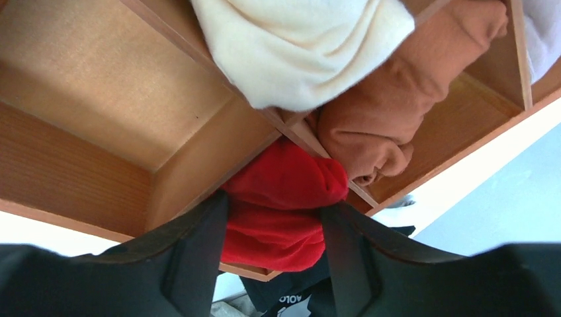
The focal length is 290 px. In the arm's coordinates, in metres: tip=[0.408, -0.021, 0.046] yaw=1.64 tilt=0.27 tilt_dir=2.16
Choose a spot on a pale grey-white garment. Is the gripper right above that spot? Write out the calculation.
Pale grey-white garment: pixel (540, 32)
Going straight down, the gripper lands at: (272, 193)
Offset right in the image ≈ 0.103 m
Offset up in the image ≈ 0.077 m
Image right, in the arm's axes = (cos(yaw), sin(yaw)) = (cos(1.64), sin(1.64)) = (-0.069, 0.998)
Image up, in the arm's axes = (-sin(yaw), cos(yaw)) = (-0.998, -0.069)
Move = offset right * image right + offset up * image up = 0.103 * (-0.069, 0.998) + 0.077 * (-0.998, -0.069) = (-0.084, 0.097) m
New position = tip + move = (0.408, -0.021) + (-0.084, 0.097) = (0.324, 0.076) m
Length of the move = sqrt((-0.084)^2 + 0.097^2) = 0.128 m
Lined up (within 0.02 m)? 0.128 >= 0.02, so no
